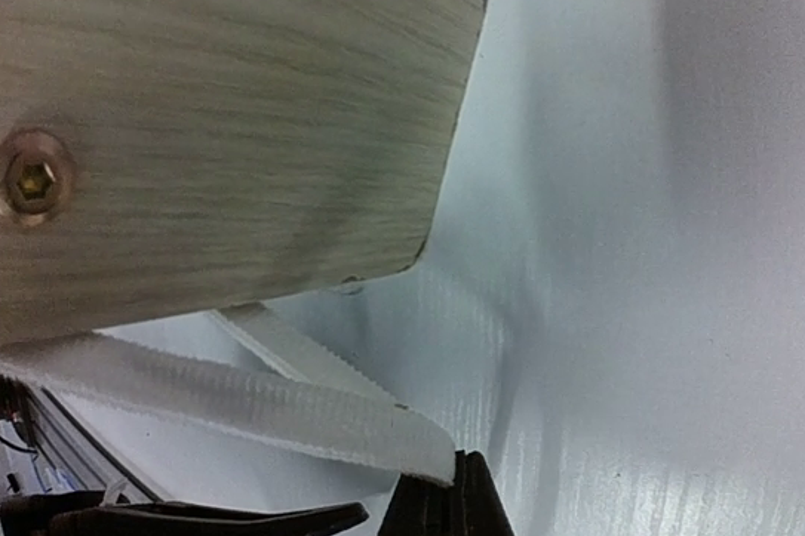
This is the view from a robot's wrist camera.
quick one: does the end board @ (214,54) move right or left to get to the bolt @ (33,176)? left
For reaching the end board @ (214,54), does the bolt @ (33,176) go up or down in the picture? up
